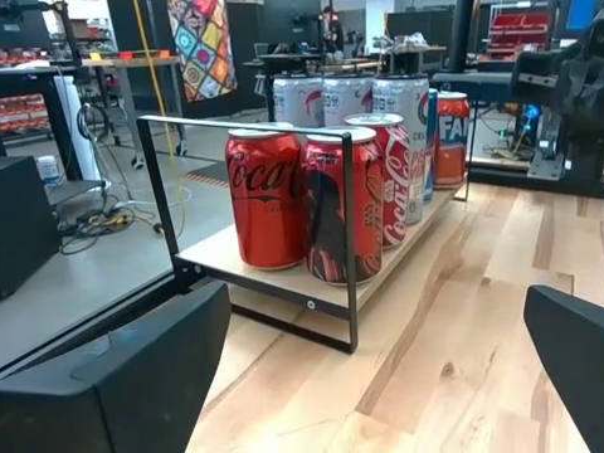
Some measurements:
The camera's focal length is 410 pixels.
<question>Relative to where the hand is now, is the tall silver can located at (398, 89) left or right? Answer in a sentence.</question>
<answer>To line up with the tall silver can located at (398, 89), the gripper must shift right.</answer>
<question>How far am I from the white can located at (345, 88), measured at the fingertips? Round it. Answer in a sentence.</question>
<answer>Right now, the white can located at (345, 88) is 14in from the gripper tips.</answer>
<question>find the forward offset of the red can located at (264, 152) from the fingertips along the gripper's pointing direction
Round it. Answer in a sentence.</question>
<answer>The fingertips would draw even with the red can located at (264, 152) after a forward move of 9in.</answer>
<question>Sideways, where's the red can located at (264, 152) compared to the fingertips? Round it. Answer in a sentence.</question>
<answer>The sideways correction needed to align the end effector with the red can located at (264, 152) is 3in to the left.</answer>
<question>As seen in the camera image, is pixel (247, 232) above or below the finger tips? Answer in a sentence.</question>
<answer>In the camera image, pixel (247, 232) is above the finger tips.</answer>
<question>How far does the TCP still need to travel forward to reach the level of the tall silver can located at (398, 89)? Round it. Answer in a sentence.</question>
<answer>Along where the gripper points, the separation between its tips and the tall silver can located at (398, 89) is 13in.</answer>
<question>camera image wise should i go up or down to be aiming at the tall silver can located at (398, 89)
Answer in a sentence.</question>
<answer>To point right at the tall silver can located at (398, 89), the image-frame shift for the gripper is up.</answer>
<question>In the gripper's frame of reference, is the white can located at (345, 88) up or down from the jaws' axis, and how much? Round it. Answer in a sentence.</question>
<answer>In the gripper frame, the vertical correction needed to align with the white can located at (345, 88) is 2in up.</answer>
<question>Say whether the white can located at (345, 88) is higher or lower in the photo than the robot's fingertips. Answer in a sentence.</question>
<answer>In the photo, the white can located at (345, 88) appears higher than the robot's fingertips.</answer>
